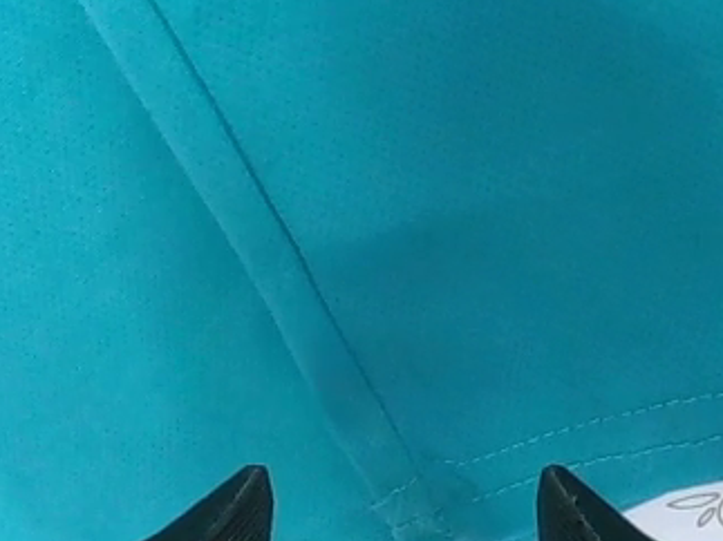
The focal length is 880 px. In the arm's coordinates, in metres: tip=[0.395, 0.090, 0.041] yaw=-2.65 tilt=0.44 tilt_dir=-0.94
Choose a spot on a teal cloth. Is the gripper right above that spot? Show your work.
Teal cloth: at (404, 164)
Where the gripper would land: (409, 416)
Offset right in the image ≈ -0.001 m
Offset up in the image ≈ 0.048 m
Image right, in the arm's axes = (cos(yaw), sin(yaw)) = (cos(-2.65), sin(-2.65)) = (-0.882, -0.472)
Image up, in the arm's axes = (-sin(yaw), cos(yaw)) = (0.472, -0.882)
Move = offset right × image right + offset up × image up = -0.001 × (-0.882, -0.472) + 0.048 × (0.472, -0.882) = (0.024, -0.042) m
Goal = tip + move = (0.395, 0.090) + (0.024, -0.042) = (0.419, 0.048) m
Distance to move = √(0.024² + (-0.042)²) = 0.048 m
Lined up (within 0.02 m)? 0.048 ≥ 0.02, so no
